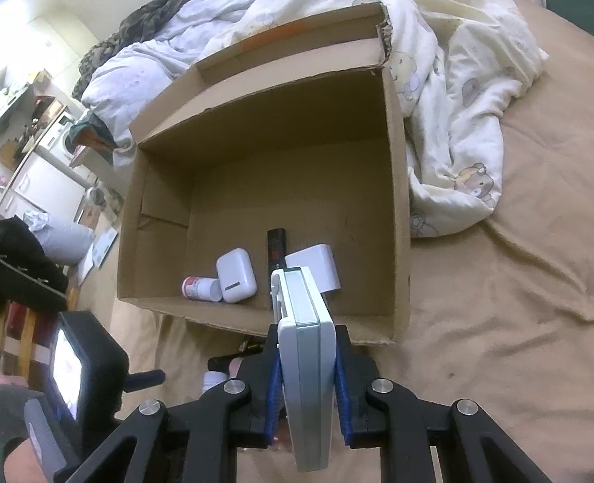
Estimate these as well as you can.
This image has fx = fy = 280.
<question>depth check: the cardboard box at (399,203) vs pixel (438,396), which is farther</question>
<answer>The farther one is pixel (438,396).</answer>
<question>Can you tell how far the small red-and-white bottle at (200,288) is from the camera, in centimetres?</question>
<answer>About 30.6 centimetres from the camera.</answer>
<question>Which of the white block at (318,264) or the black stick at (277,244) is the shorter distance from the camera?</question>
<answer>the white block</answer>
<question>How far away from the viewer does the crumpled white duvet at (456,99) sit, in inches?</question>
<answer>I'd estimate 10.6 inches.</answer>
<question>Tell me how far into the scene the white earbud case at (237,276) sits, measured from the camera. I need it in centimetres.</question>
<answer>It's 29.4 centimetres away.</answer>
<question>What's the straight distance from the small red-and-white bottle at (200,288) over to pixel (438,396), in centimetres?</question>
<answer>~26.9 centimetres</answer>
